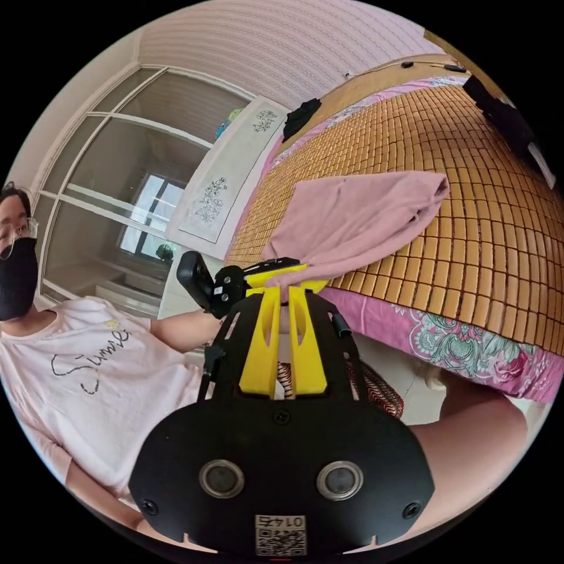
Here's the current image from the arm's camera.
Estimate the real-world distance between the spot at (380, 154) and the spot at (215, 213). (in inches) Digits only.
50.0

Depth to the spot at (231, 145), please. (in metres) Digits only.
1.146

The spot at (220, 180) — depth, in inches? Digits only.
46.8

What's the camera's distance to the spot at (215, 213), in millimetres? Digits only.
1237

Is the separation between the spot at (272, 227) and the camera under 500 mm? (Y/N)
N.

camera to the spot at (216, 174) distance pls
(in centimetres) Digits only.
116.3

